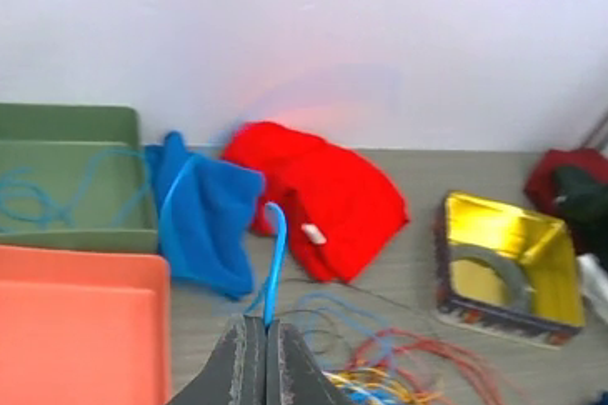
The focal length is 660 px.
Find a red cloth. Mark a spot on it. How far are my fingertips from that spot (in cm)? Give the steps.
Where the fingertips would meet: at (265, 333), depth ≈ 14.9 cm
Red cloth: at (328, 190), depth ≈ 76.9 cm
Ahead = object depth − fingertip depth = 76.9 − 14.9 = 62.0 cm
Right of the fingertips ≈ 6.1 cm
Down from the fingertips ≈ -9.2 cm
Distance = √(ahead² + right² + down²) = √(62.0² + 6.1² + (-9.2)²) = 63.0 cm
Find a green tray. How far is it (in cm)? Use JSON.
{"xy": [50, 140], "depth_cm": 77.7}
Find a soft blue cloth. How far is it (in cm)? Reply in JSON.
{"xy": [205, 195], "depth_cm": 72.0}
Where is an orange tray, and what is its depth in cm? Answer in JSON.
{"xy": [62, 345], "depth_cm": 62.8}
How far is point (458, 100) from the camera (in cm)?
88.1
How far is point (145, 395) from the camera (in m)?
0.619
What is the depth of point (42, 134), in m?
0.766
